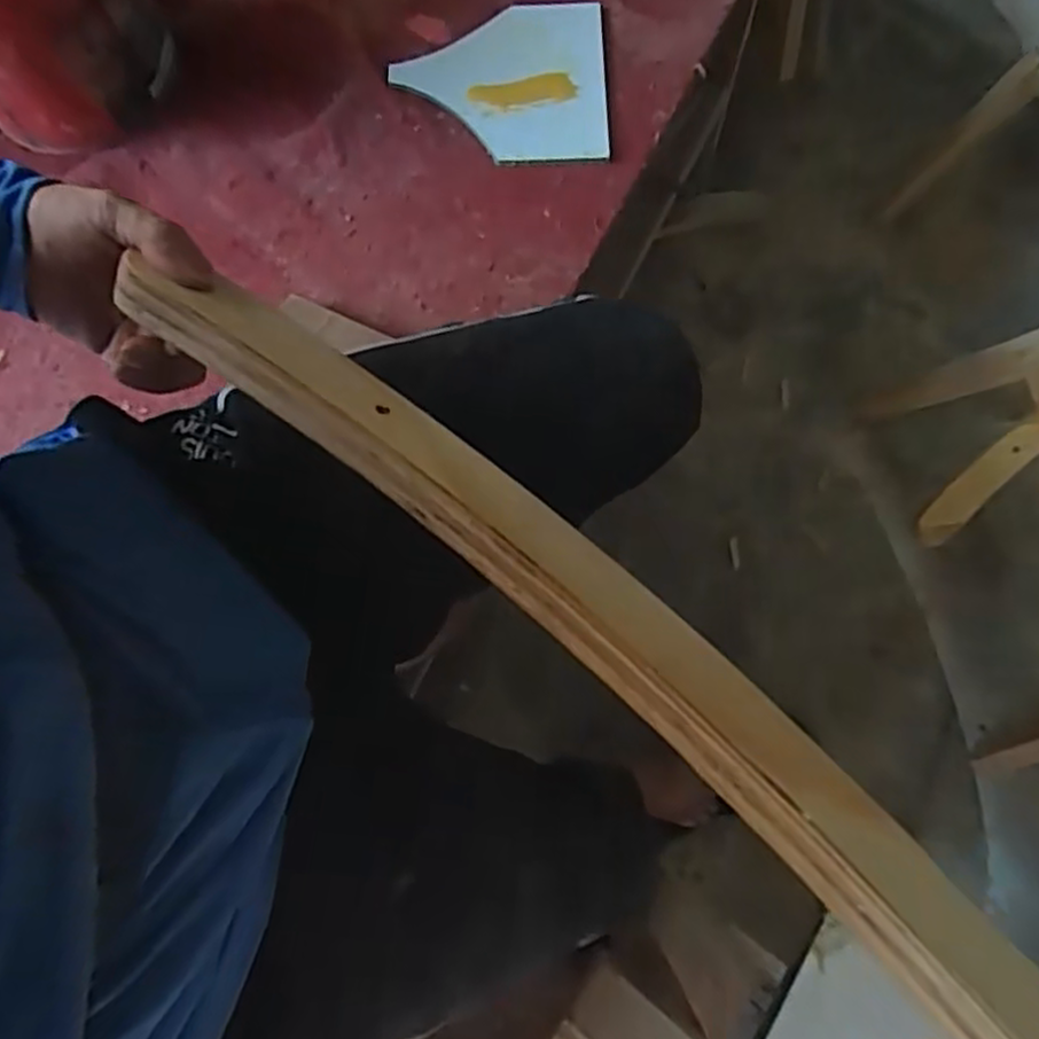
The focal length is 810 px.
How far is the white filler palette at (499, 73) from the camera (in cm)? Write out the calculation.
Edge pixels: (387, 81), (606, 81)
Actual span ≈ 19.9 cm
Span in pixels = 606 - 387 = 219 px
Distance from the camera = focal length * actual span / span in pixels = 810 * 19.9 / 219 = 73.6 cm
